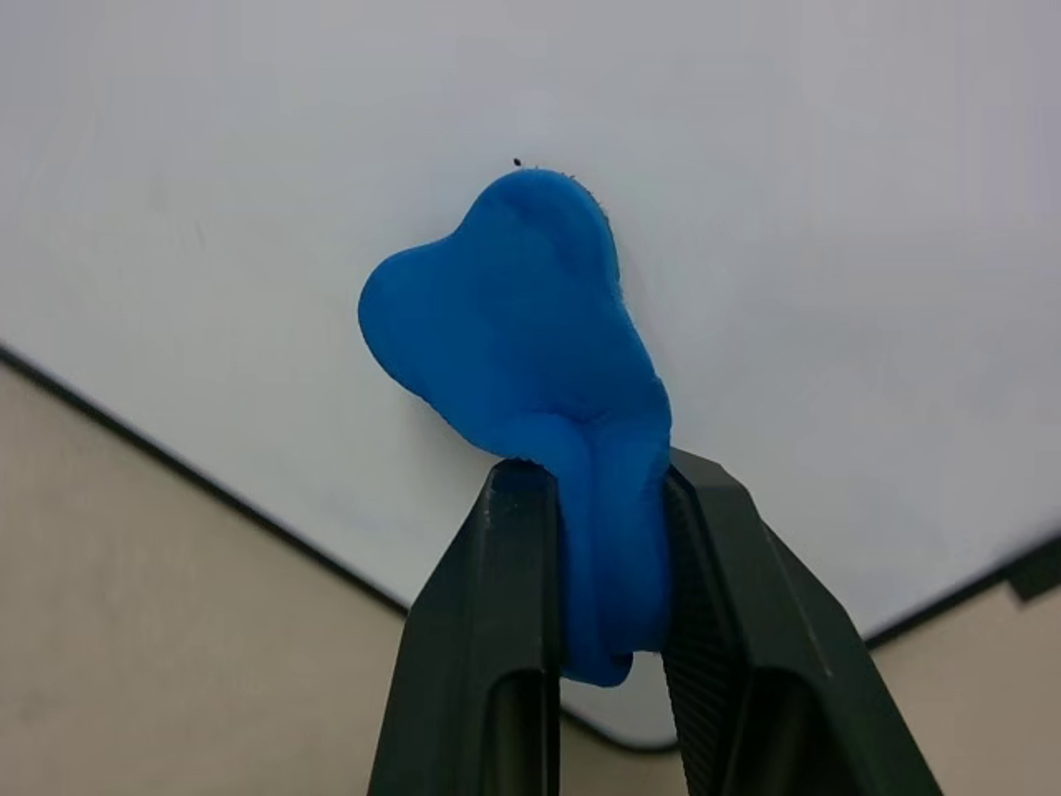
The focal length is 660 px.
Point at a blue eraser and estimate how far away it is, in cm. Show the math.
Pixel: (499, 322)
Endpoints: (456, 230), (669, 584)
Span in pixels = √((669 − 456)² + (584 − 230)²) = 413 px
True span ≈ 5.4 cm
Distance from the camera = focal length × true span / span in pixels = 660 × 5.4 / 413 = 8.6 cm
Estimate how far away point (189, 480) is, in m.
0.12
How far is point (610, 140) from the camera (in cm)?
9.7
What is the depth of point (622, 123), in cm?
9.5
